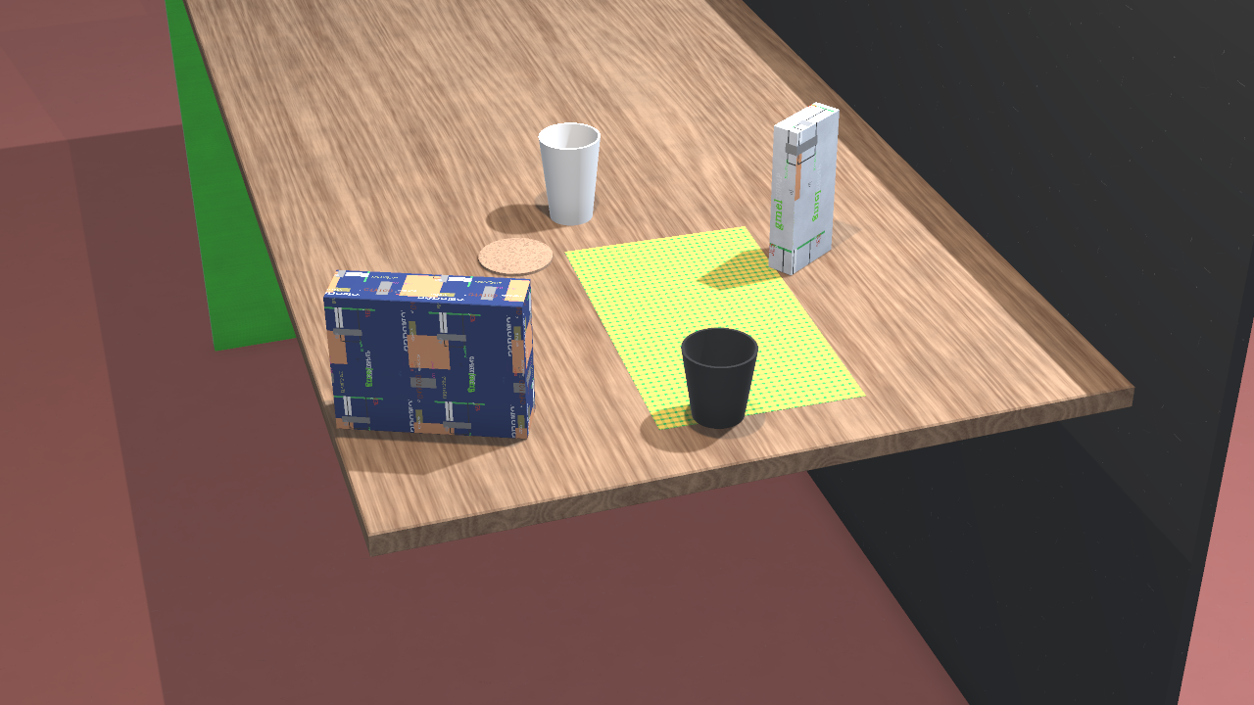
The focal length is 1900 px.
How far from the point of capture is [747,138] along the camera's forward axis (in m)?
2.675

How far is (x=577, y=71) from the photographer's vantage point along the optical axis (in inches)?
113.23

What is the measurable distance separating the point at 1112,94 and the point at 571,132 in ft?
2.225

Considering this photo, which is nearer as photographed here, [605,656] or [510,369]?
[510,369]

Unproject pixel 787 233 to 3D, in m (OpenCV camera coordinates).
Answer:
(0.195, -0.145, 2.316)

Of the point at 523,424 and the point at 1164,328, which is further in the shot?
the point at 1164,328

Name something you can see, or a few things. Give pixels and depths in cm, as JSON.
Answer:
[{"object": "cup", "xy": [570, 170], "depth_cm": 240.6}]

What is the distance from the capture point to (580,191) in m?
2.428

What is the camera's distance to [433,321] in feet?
6.486

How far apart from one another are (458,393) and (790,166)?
52.1 cm

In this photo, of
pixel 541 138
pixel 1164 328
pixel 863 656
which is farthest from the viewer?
pixel 863 656

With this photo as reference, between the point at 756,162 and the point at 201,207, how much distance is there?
4.999ft

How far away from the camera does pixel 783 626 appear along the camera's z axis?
316.9 centimetres

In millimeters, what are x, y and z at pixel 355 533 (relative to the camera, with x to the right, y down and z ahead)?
(-486, 323, 3392)

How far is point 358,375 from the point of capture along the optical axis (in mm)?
2023

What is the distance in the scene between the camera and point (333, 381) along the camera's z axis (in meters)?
2.030

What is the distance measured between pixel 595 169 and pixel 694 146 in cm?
26.7

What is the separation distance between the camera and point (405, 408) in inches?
80.29
